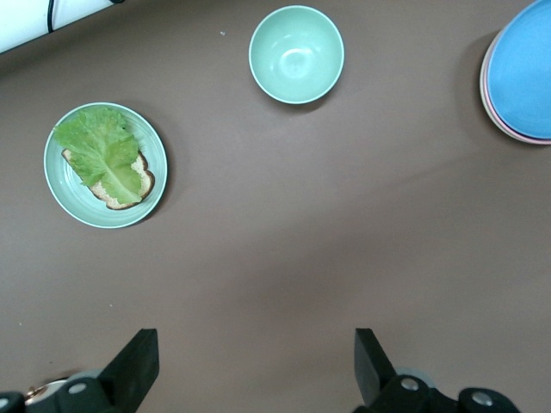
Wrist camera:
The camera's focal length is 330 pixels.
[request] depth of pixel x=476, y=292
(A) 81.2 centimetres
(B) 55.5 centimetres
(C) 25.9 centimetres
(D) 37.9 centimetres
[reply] (B) 55.5 centimetres
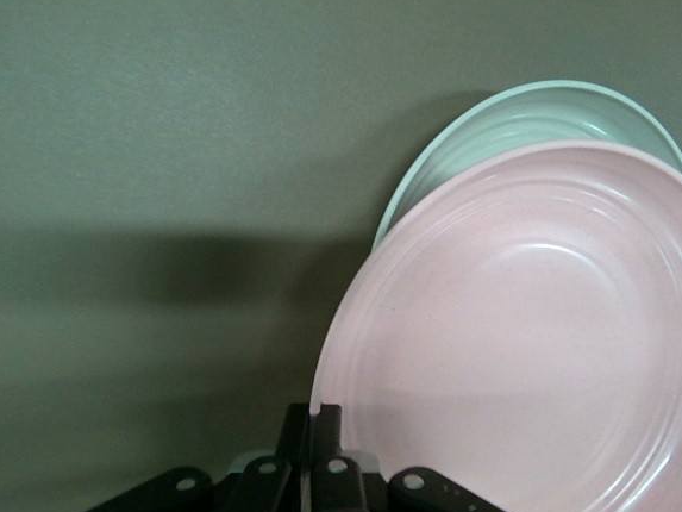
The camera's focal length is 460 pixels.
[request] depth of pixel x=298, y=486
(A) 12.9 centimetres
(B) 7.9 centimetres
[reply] (A) 12.9 centimetres
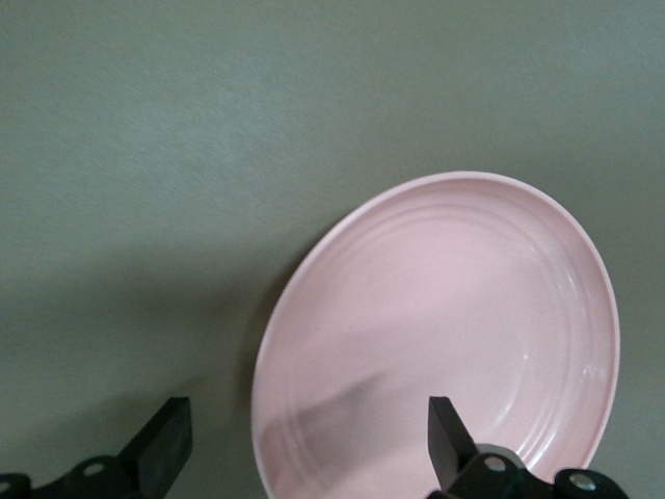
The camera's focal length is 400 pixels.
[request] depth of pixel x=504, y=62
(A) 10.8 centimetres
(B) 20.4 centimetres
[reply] (B) 20.4 centimetres
